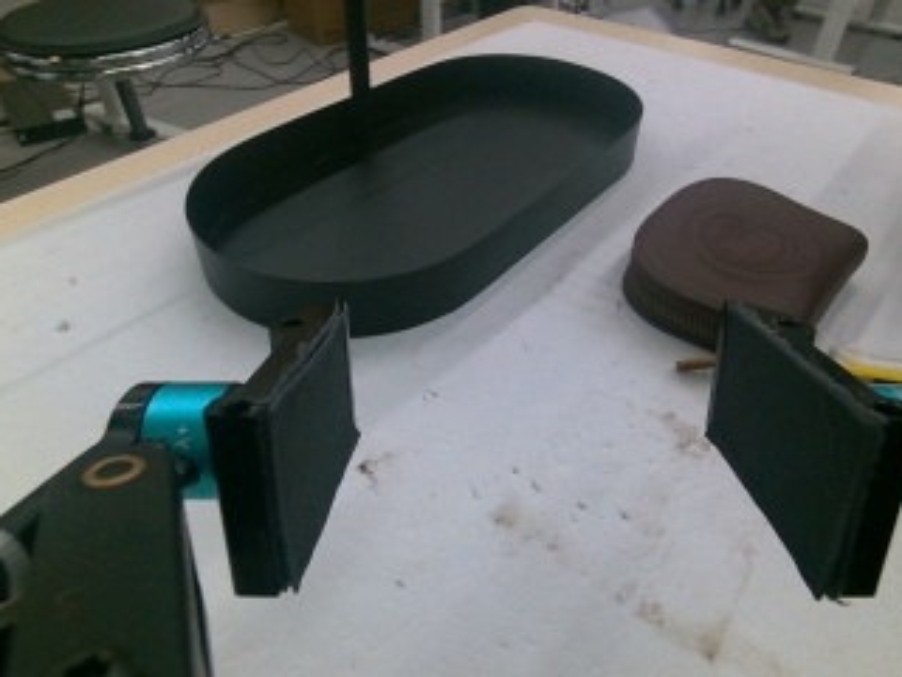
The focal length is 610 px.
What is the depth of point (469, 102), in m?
0.43
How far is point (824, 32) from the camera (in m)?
2.38
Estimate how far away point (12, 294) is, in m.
0.27
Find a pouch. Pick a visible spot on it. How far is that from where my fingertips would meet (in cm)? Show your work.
Where the fingertips would meet: pixel (534, 372), depth ≈ 11.2 cm
Pouch: pixel (748, 255), depth ≈ 26.5 cm
Ahead = object depth - fingertip depth = 26.5 - 11.2 = 15.3 cm
Right of the fingertips ≈ 10.8 cm
Down from the fingertips ≈ -4.2 cm
Distance = sqrt(ahead^2 + right^2 + down^2) = sqrt(15.3^2 + 10.8^2 + (-4.2)^2) = 19.2 cm
